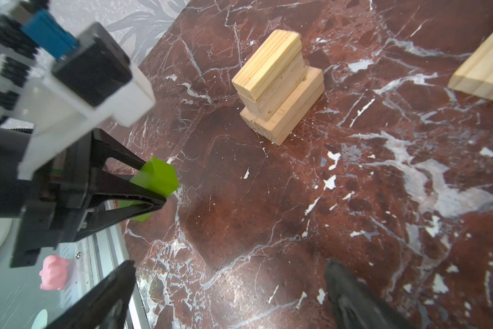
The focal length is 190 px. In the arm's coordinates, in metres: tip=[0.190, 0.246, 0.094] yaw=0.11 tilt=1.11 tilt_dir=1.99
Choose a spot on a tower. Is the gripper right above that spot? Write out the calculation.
Tower: at (279, 86)
Where the gripper would land: (279, 276)
Gap right in the picture ≈ 0.037 m
Gap up in the picture ≈ 0.142 m
Picture right, in the arm's axes = (cos(yaw), sin(yaw)) = (cos(0.11), sin(0.11)) = (0.994, 0.110)
Picture up, in the arm's axes = (-sin(yaw), cos(yaw)) = (-0.110, 0.994)
Move = gap right × picture right + gap up × picture up = 0.037 × (0.994, 0.110) + 0.142 × (-0.110, 0.994) = (0.021, 0.145) m
Target = tip + move = (0.190, 0.246) + (0.021, 0.145) = (0.211, 0.391) m
Length of the move = √(0.021² + 0.145²) = 0.147 m
Lined up (within 0.02 m)? 0.147 ≥ 0.02, so no
